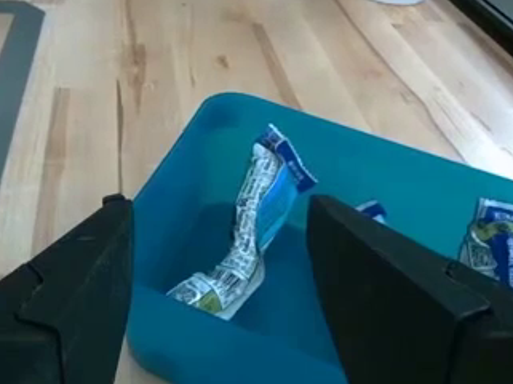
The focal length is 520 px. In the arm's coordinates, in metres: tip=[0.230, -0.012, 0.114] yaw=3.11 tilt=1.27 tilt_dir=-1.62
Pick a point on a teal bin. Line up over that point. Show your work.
Teal bin: pixel (254, 362)
Going straight down, the gripper lands: below the picture
Offset right in the picture ≈ 0.019 m
Offset up in the picture ≈ 0.017 m
Picture right, in the arm's axes = (cos(yaw), sin(yaw)) = (cos(3.11), sin(3.11)) = (-1.000, 0.032)
Picture up, in the arm's axes = (-sin(yaw), cos(yaw)) = (-0.032, -1.000)
Move = offset right × picture right + offset up × picture up = 0.019 × (-1.000, 0.032) + 0.017 × (-0.032, -1.000) = (-0.020, -0.016) m
Goal = tip + move = (0.230, -0.012) + (-0.020, -0.016) = (0.210, -0.028) m
Length of the move = √((-0.020)² + (-0.016)²) = 0.026 m
Lined up before the move (within 0.02 m)? 0.026 ≥ 0.02, so no
